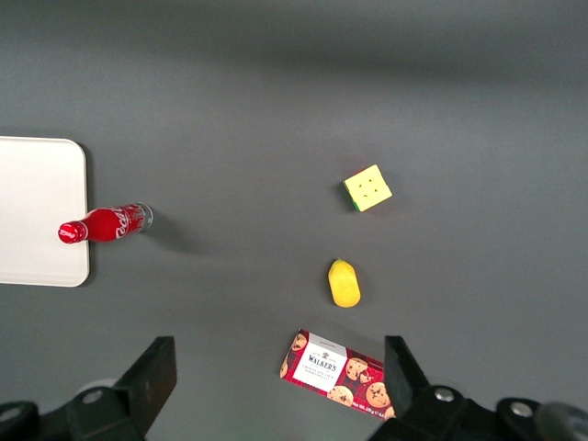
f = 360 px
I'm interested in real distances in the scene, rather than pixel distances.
1. Measure the straight-line distance from pixel 539,86 to pixel 196,187. A rough figure will do. Answer in a sentence.
They're about 60 cm apart.
2. Where along the depth axis is pixel 161,71, counting from the camera? A rough figure will do. Tell me briefly.
60 cm from the camera.
3. From where this photo was taken, how far away is pixel 502,39? A rough figure will do. Tell me briefly.
Roughly 58 cm.
4. Along the viewing direction, how far away is pixel 74,45? A rough figure will do. Tell me briefly.
60 cm or so.
5. Work out which of pixel 560,419 and pixel 359,387 is closer to the camera. Answer in a sentence.
The nearer one is pixel 560,419.
6. Please give distance of pixel 560,419 from pixel 502,39. A rough figure will do. Answer in a sentence.
It comes to 62 cm.
